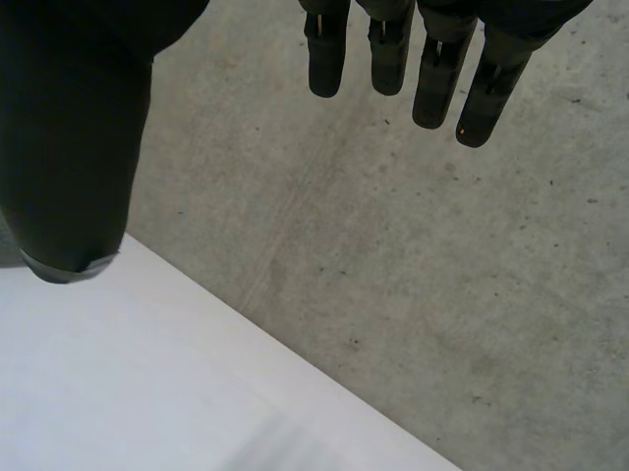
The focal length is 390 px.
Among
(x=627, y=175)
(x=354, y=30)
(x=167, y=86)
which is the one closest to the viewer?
(x=627, y=175)

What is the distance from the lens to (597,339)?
54.0 cm

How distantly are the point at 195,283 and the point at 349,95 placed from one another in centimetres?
44.9

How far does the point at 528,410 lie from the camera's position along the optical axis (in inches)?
22.28

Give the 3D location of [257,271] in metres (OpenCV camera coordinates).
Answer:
(-0.098, 0.072, 0.715)

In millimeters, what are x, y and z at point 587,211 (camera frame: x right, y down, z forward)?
(394, -30, 547)

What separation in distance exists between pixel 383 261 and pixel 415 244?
2.27 inches

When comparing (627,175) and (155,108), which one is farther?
(155,108)

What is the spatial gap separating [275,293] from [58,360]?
370mm

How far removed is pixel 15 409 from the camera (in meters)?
0.316

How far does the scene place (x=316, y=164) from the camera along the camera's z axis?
2.238 feet

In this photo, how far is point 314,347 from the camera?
675 mm

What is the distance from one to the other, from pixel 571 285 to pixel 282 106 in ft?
1.794

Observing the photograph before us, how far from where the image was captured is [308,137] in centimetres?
68.9

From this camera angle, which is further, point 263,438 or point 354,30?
point 354,30

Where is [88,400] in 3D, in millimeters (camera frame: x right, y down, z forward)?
(-209, 159, 360)

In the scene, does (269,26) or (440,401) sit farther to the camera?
(269,26)

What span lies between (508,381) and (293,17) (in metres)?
0.710

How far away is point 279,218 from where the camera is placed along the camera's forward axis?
0.703 metres

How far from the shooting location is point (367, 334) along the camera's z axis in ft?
2.122

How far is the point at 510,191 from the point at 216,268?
1.722ft

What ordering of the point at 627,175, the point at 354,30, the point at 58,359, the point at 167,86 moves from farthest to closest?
1. the point at 167,86
2. the point at 354,30
3. the point at 627,175
4. the point at 58,359

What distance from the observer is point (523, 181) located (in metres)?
0.575
